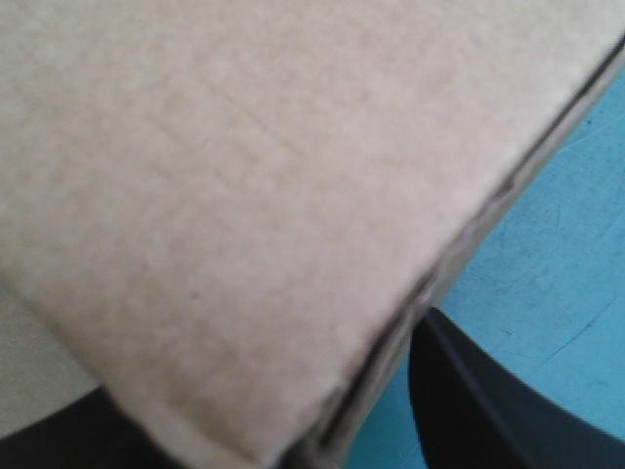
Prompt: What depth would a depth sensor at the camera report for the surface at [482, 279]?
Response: approx. 241 mm

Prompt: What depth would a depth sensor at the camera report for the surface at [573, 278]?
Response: approx. 237 mm

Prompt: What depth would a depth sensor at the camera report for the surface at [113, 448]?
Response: approx. 62 mm

